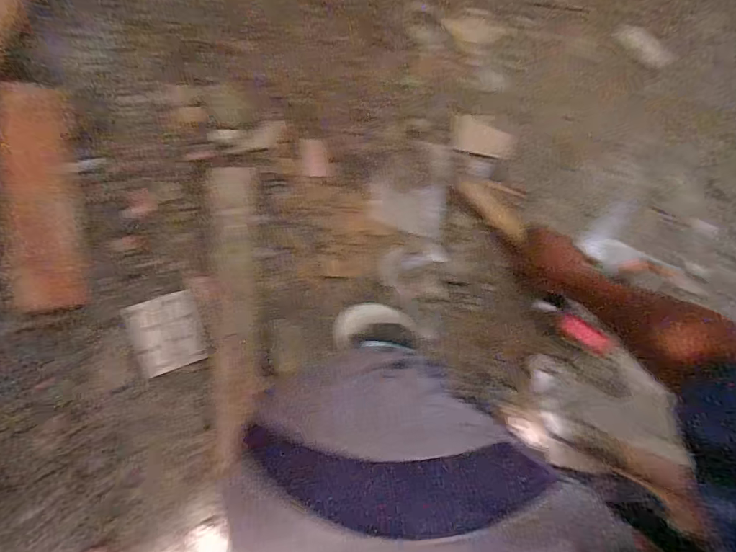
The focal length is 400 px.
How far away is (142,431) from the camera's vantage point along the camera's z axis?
527 millimetres

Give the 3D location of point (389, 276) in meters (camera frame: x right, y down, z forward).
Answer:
(0.034, 0.001, 0.629)

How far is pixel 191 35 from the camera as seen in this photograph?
580 millimetres

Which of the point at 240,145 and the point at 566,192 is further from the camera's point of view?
the point at 566,192

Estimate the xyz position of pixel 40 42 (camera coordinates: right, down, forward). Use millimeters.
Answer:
(-386, -275, 475)

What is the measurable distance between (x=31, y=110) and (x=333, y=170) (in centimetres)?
37.0

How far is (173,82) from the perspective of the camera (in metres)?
0.553

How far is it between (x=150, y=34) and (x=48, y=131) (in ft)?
0.642

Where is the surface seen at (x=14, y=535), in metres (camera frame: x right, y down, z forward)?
(-0.390, 0.286, 0.443)

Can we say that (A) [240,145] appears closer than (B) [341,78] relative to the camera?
Yes

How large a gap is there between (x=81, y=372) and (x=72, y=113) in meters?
0.319

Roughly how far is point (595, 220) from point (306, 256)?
480 millimetres

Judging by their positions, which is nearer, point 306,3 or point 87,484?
point 87,484

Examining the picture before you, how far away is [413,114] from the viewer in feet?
2.185

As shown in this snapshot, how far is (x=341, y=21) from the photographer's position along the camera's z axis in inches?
25.77

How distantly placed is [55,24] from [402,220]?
50.6cm

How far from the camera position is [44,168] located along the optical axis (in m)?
0.470

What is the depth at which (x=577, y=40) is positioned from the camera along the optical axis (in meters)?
0.715

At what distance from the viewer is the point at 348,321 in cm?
60.8

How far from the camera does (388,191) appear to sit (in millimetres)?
637

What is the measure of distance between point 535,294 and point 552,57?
1.402 ft
